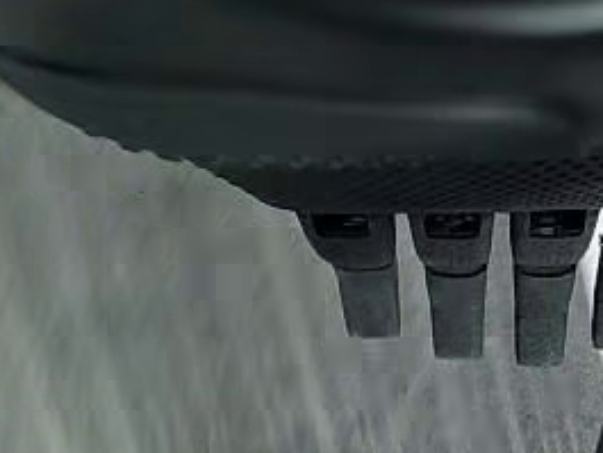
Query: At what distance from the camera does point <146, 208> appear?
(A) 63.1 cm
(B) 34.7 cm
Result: A
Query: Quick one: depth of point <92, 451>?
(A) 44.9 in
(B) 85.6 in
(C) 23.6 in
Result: C
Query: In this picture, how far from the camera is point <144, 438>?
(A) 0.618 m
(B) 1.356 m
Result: A
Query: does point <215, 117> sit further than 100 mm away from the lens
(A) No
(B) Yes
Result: A
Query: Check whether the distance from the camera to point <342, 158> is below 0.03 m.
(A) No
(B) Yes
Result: A
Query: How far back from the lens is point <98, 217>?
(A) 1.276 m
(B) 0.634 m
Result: B
